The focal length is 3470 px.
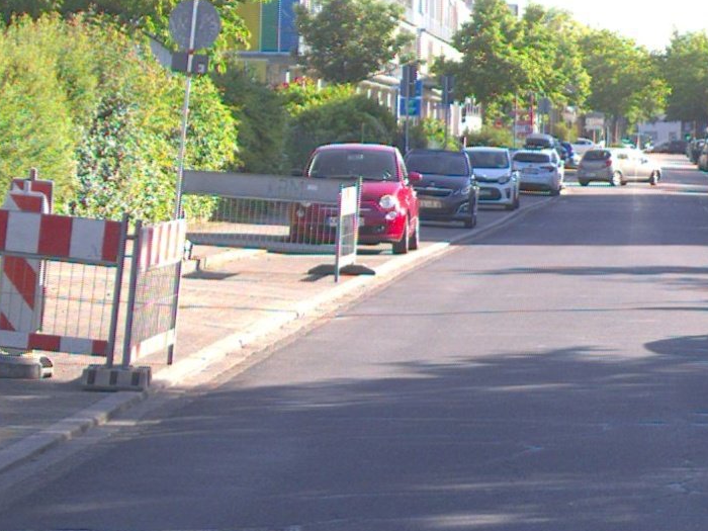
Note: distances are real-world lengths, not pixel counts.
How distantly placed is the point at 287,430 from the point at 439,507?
433 cm

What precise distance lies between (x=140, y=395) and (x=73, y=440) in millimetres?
3121

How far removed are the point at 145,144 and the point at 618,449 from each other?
88.3ft

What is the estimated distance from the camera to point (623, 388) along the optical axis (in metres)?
22.5

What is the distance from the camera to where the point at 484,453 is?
704 inches

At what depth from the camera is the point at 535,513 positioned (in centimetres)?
1496

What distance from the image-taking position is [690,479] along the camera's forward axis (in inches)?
649

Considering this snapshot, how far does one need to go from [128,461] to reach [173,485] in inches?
51.6

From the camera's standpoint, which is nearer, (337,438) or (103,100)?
(337,438)

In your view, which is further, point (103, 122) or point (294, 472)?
point (103, 122)

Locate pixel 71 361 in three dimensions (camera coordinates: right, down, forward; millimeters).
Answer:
(-1823, 615, 22563)

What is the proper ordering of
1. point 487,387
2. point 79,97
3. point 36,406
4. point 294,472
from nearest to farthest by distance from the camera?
point 294,472
point 36,406
point 487,387
point 79,97

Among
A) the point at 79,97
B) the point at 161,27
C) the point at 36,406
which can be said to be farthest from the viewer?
the point at 161,27

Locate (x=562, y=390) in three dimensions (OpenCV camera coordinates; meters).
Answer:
(1.33, 0.79, 22.06)

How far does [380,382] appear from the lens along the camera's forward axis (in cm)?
2306

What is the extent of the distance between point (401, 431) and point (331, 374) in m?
4.81

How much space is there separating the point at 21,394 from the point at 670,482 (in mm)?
6231

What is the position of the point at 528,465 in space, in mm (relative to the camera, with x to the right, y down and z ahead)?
(858, 980, 17086)

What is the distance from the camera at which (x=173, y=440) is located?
747 inches

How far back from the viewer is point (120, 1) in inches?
2044

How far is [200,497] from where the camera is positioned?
15.8 m

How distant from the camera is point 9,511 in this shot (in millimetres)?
15524
